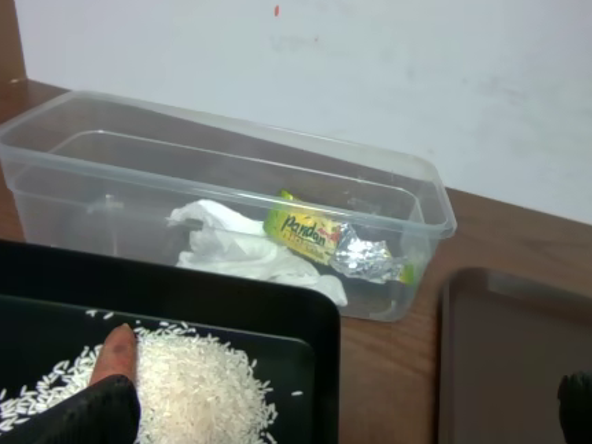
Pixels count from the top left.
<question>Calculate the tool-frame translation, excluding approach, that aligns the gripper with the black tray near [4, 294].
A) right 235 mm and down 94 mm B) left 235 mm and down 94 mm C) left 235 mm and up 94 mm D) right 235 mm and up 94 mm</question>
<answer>B</answer>
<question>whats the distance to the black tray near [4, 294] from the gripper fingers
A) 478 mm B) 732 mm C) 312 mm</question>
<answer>C</answer>
